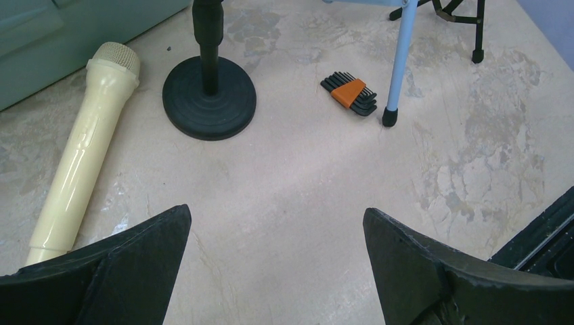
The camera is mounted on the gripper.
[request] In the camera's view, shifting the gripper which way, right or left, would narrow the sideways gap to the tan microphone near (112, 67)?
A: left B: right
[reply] A: left
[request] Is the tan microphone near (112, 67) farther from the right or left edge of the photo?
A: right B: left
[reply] A: right
